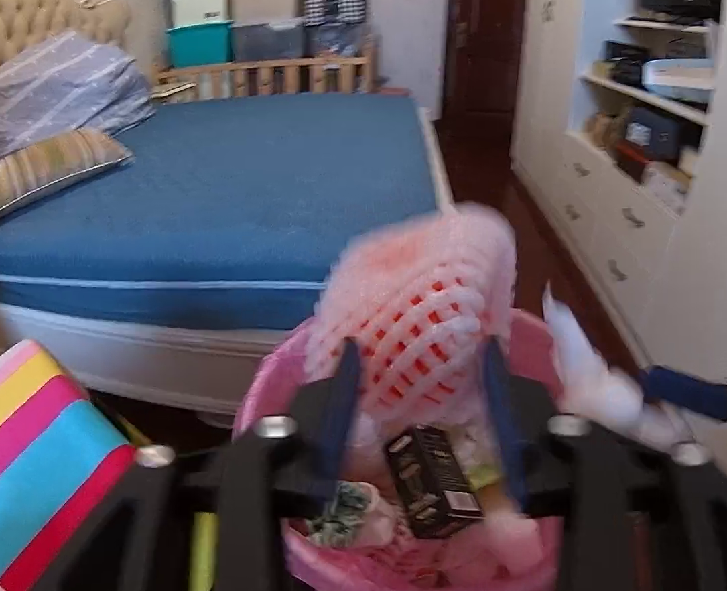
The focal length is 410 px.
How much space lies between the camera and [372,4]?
289.7 cm

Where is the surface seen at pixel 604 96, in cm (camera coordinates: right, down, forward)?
(103.4, -86.0, 142.0)

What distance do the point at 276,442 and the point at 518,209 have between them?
2318 millimetres

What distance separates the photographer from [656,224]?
0.980 meters

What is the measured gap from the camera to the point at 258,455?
0.078 metres

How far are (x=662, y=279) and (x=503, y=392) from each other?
1.196m

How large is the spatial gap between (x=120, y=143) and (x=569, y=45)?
6.483 feet

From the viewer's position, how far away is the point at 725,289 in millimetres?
682

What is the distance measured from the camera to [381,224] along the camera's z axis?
0.737 metres

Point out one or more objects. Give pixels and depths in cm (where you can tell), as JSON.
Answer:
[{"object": "pink foam fruit net", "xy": [425, 303]}, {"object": "white crumpled foam wrap", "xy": [599, 384]}, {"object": "blue bed", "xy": [224, 196], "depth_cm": 84.0}]

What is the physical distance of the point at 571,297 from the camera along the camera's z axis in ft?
4.906

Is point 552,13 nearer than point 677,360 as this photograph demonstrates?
No

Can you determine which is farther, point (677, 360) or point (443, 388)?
point (677, 360)

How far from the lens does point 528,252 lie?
1.797 meters

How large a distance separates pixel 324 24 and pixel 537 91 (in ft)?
5.007

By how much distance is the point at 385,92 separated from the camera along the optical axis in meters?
2.953

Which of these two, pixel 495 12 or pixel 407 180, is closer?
pixel 407 180

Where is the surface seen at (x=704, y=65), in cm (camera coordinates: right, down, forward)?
(99.4, -66.4, 75.9)
